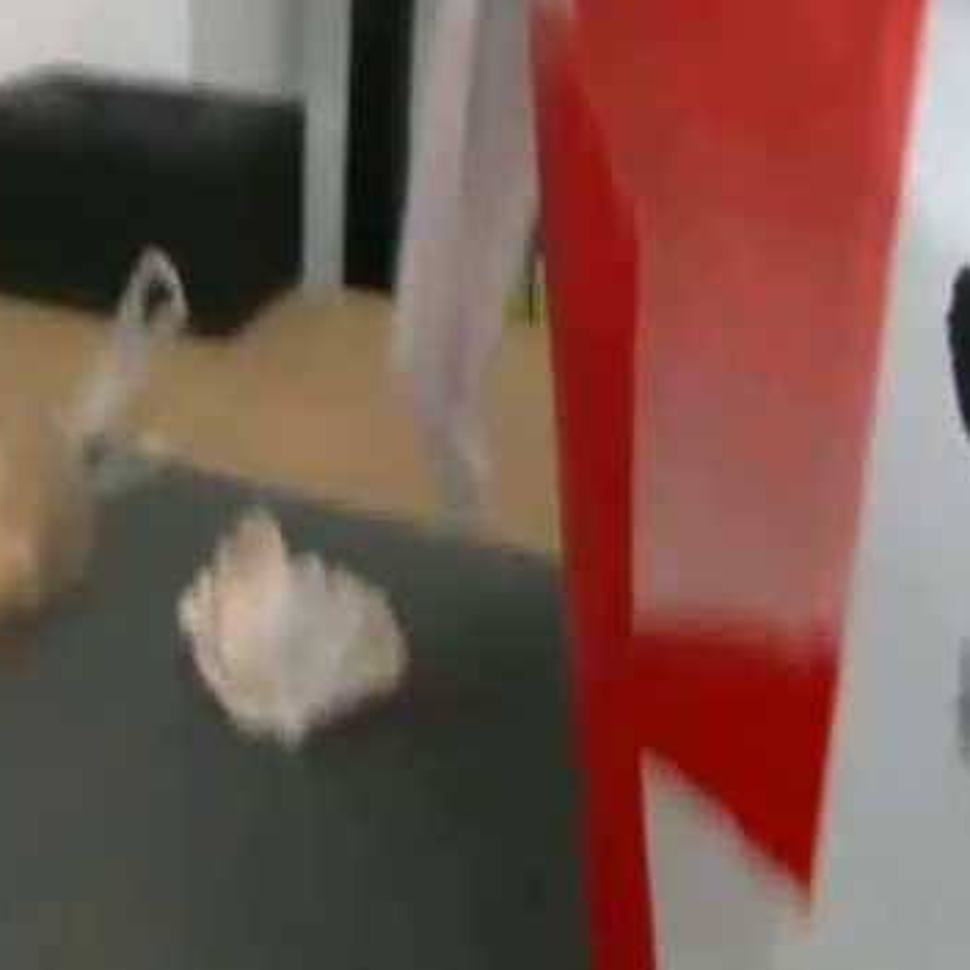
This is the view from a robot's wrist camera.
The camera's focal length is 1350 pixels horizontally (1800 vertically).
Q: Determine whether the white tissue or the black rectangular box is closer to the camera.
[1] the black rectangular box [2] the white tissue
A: 2
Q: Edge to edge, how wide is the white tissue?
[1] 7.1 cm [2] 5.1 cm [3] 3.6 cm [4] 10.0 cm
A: 1
